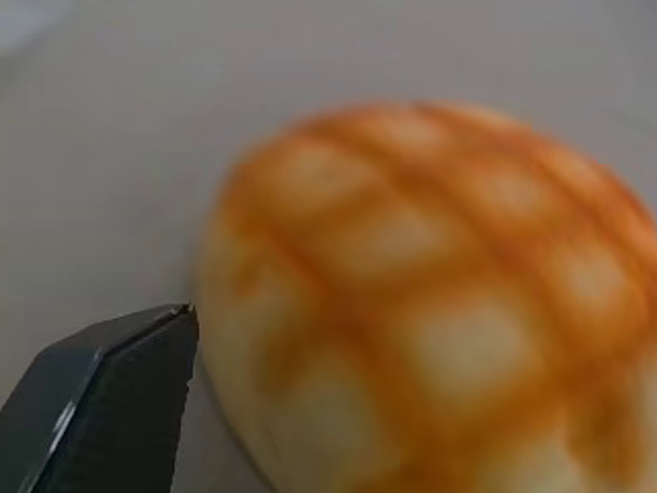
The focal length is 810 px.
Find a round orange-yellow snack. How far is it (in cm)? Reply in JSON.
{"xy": [462, 344], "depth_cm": 11.3}
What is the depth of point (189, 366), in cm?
9.8
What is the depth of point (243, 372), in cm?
12.7
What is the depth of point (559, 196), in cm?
13.5
